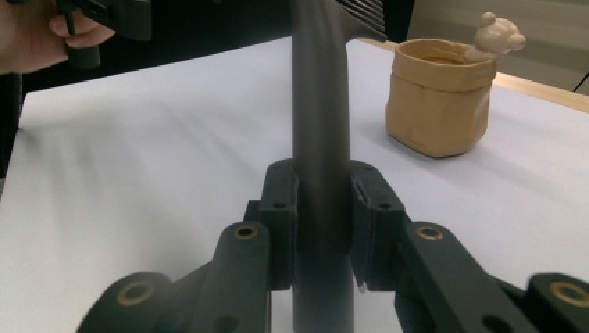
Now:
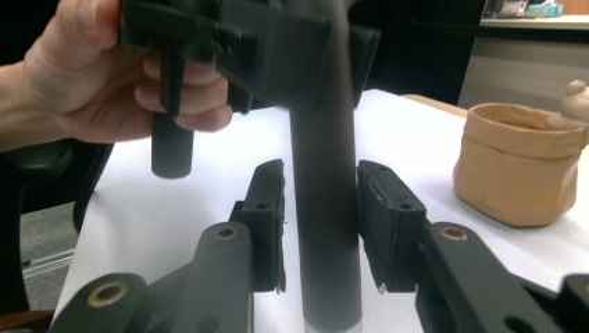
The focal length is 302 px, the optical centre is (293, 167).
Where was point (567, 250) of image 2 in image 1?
[476, 174]
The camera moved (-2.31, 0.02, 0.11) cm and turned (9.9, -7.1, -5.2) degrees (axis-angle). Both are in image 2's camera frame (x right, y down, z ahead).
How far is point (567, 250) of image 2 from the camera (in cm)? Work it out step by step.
In image 1: (476, 174)
Lens distortion: small
Corrected for the turn = (476, 174) rotated by (-9.9, 7.1, 5.2) degrees = (533, 251)
Parallax in x = 533 - 567 = -34 px
Pixels from centre = 533 - 293 = 240 px
Depth = (focal length × move right - pixels from centre × move ahead) / parallax = (302 × (-2.31) - 240 × 0.11) / (-34) = (-697.62 - 26.4) / (-34) = -724.02 / (-34) = 21.3 cm
